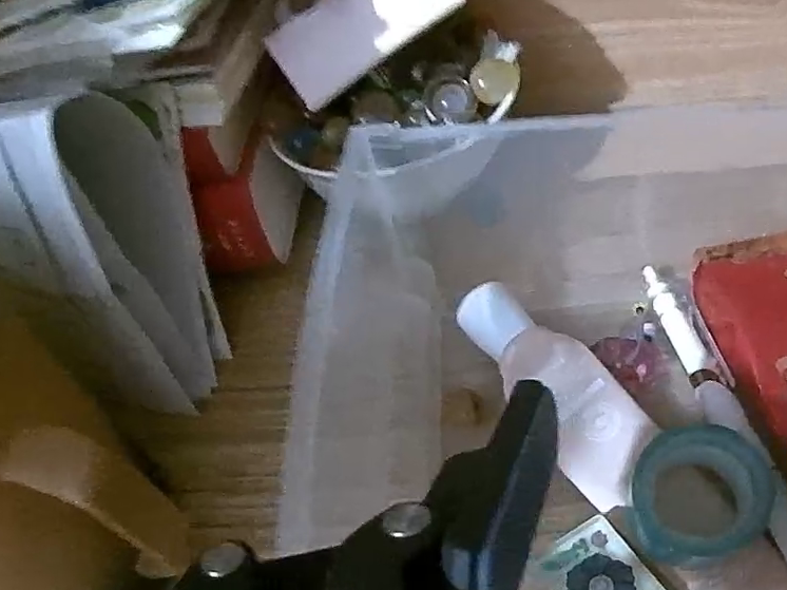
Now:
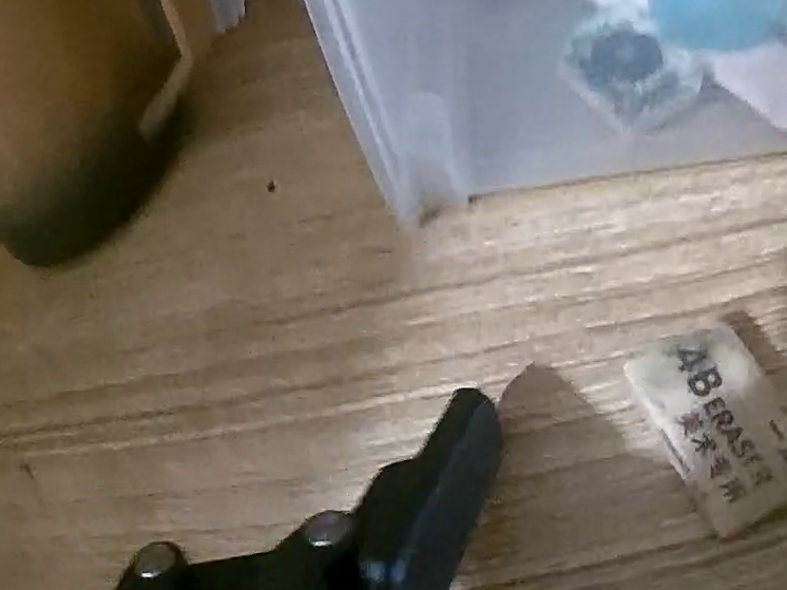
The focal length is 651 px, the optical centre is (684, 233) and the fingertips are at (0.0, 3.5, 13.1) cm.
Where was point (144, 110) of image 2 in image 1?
[135, 563]
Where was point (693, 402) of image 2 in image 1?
out of view
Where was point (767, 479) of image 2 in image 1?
out of view
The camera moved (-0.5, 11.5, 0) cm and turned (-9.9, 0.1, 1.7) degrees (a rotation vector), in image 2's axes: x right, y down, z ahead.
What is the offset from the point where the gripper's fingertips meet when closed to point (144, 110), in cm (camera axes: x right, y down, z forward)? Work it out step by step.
In image 1: (135, 563)
Lens distortion: too large to triangulate
Estimated depth ≈ 13.8 cm
Right of the camera ≈ -15.8 cm
Down from the camera ≈ -3.6 cm
Offset = (right, down, depth) − fingertips = (-15.8, -3.6, 13.8) − (0.0, 3.5, 13.1) = (-15.8, -7.1, 0.7) cm
If I closed now, would that point be between the fingertips? no
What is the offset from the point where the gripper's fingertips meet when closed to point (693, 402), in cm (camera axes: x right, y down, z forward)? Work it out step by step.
In image 1: out of view, so can't triangulate
Estimated depth ≈ 12.2 cm
Right of the camera = (x − centre x) × depth ÷ focal length = (693 − 684) × 12.2 ÷ 651 = 0.2 cm
Down from the camera = (y − centre y) × depth ÷ focal length = (402 − 233) × 12.2 ÷ 651 = 3.2 cm
Offset = (right, down, depth) − fingertips = (0.2, 3.2, 12.2) − (0.0, 3.5, 13.1) = (0.2, -0.3, -0.9) cm
If I closed now, would that point be between the fingertips? yes
